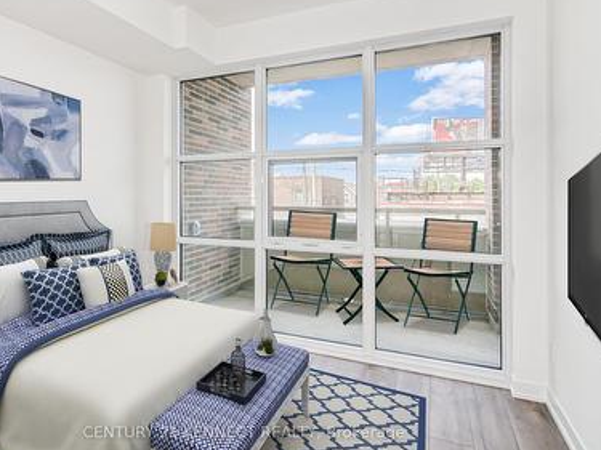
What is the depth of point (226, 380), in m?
1.82
